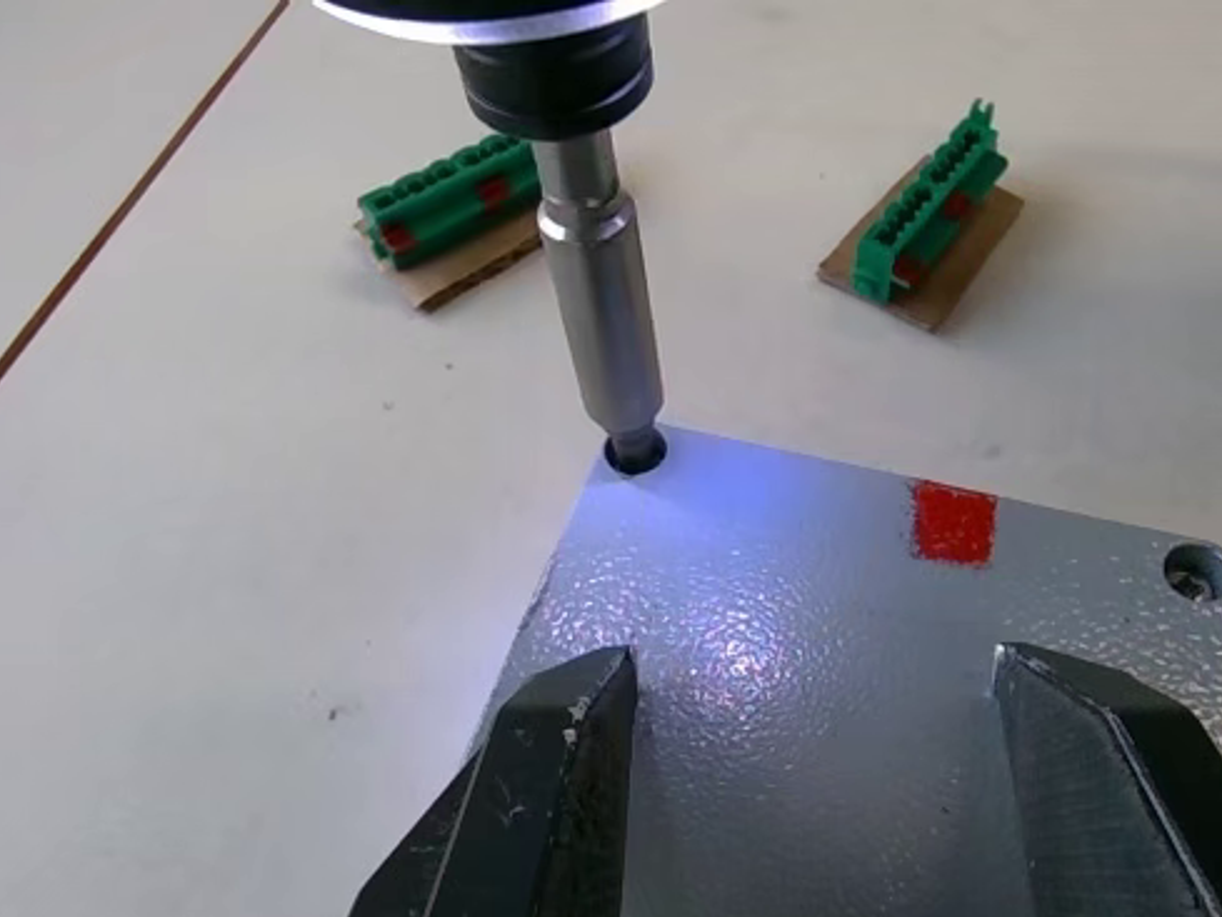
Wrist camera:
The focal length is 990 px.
<question>Hey, how wide's the green terminal block at (905, 243)? Give it in mm.</question>
<answer>13 mm</answer>
<question>what is distance of the green terminal block at (905, 243) to the camera
Give it in mm.</question>
<answer>191 mm</answer>
